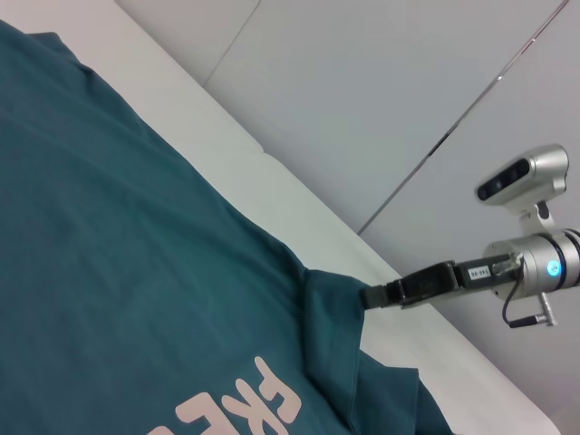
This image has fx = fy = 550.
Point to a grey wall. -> (x=381, y=91)
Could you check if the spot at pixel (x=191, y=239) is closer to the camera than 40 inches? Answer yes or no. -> yes
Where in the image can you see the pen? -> not in frame
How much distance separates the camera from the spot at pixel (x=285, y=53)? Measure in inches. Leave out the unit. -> 36.5
